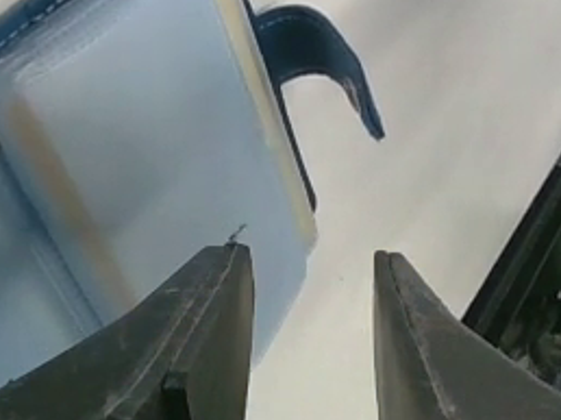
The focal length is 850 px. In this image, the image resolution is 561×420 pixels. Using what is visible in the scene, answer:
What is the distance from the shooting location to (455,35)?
325 millimetres

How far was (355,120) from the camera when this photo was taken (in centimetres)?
27.0

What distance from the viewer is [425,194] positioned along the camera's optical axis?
1.070ft

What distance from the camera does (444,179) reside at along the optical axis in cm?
33.8

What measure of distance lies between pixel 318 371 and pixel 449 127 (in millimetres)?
115

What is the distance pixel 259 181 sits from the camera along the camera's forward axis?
0.678 ft

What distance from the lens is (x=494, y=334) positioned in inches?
16.12

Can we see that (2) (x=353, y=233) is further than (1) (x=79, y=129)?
Yes

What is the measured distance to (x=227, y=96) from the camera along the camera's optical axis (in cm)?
19.2

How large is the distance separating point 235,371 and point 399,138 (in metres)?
0.175

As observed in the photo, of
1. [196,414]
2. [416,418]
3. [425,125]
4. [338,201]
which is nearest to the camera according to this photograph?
[416,418]

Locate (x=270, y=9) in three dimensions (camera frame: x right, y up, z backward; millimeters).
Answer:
(-2, 52, -220)

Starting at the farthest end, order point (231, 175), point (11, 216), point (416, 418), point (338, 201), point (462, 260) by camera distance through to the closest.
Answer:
point (462, 260)
point (338, 201)
point (231, 175)
point (11, 216)
point (416, 418)

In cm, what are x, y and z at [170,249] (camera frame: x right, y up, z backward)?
(-2.3, -0.8, -18.5)

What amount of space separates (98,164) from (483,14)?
0.227m

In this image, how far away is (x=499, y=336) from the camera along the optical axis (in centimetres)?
40.9

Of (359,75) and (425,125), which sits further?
(425,125)

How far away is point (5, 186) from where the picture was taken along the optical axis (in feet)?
0.508

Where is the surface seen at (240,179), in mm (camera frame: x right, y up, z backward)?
(-9, 7, -200)

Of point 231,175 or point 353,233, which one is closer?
point 231,175

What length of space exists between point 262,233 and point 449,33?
5.78 inches

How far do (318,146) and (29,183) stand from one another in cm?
11.5

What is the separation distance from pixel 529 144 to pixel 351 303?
18.0 centimetres
